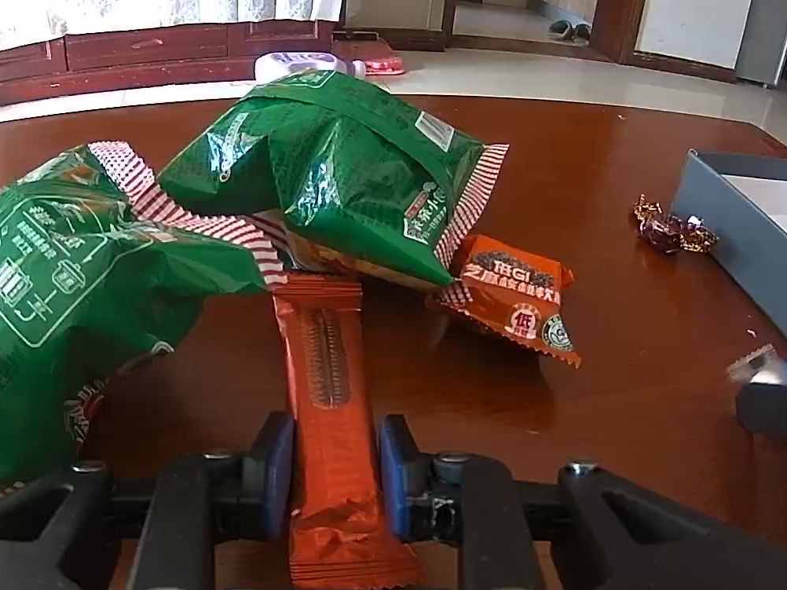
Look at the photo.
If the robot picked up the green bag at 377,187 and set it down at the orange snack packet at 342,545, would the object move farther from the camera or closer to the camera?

closer

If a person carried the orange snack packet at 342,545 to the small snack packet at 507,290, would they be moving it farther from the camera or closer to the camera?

farther

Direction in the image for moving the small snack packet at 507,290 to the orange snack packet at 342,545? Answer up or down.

down

